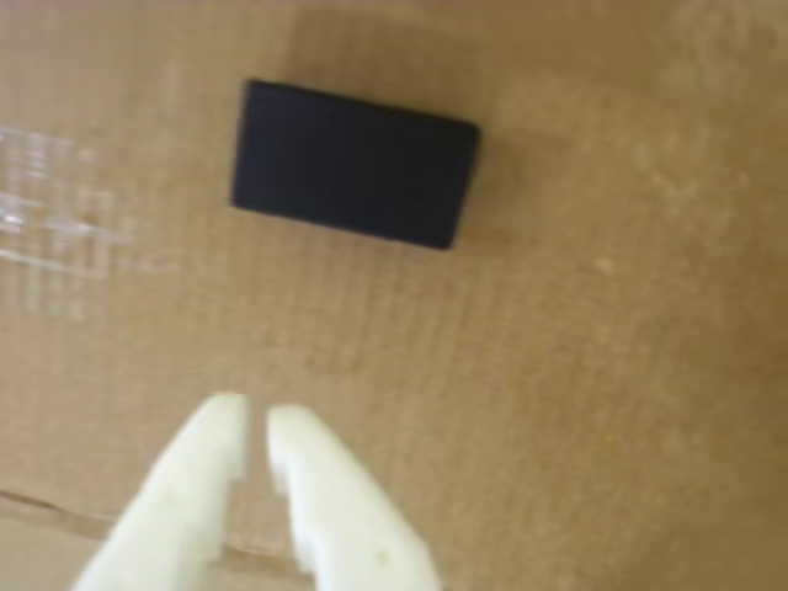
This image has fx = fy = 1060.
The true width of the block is 2 cm.
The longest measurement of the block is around 3 cm.
